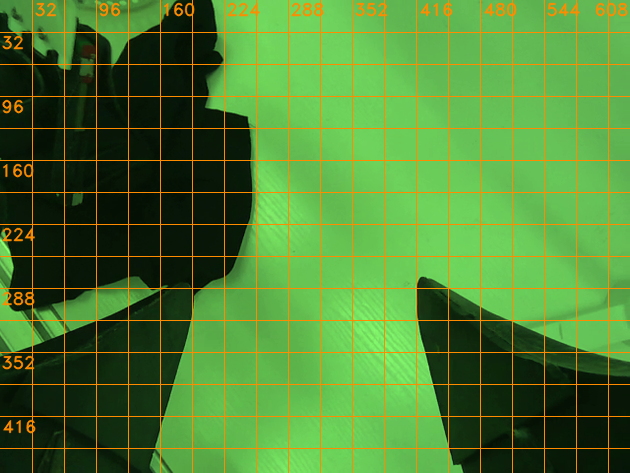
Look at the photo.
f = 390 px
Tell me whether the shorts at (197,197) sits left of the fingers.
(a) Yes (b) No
a
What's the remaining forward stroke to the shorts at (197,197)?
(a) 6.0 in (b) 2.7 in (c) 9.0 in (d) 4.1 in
a
